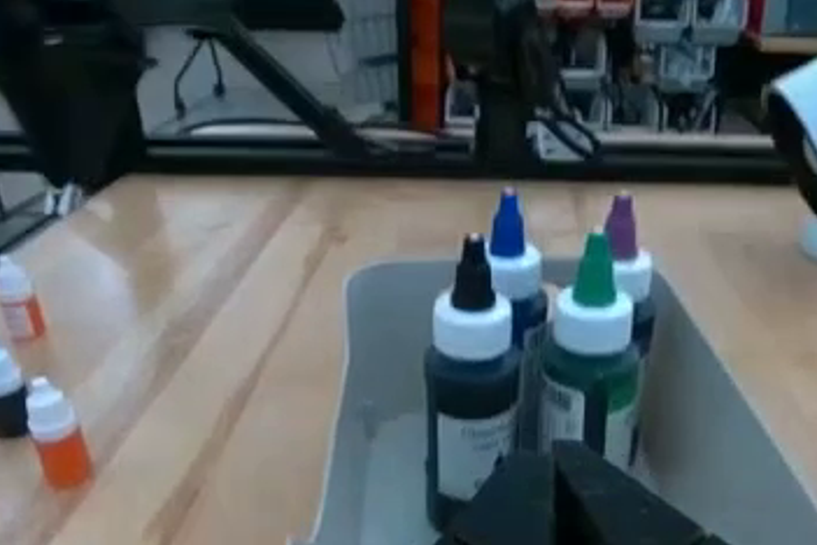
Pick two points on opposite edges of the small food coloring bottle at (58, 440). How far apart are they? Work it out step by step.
Actual span ~ 5.0 cm
Edge pixels: (36, 378), (74, 485)
Span in pixels = sqrt((74 - 36)**2 + (485 - 378)**2) = 114 px
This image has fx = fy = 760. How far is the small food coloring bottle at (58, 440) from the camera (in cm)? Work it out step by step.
Distance from the camera = focal length * actual span / span in pixels = 760 * 5.0 / 114 = 33.3 cm
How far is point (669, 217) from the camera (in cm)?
62.0
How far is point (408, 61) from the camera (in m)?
2.495
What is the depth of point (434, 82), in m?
2.501
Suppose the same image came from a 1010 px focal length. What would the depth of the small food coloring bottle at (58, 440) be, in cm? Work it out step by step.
Distance from the camera = focal length * actual span / span in pixels = 1010 * 5.0 / 114 = 44.3 cm
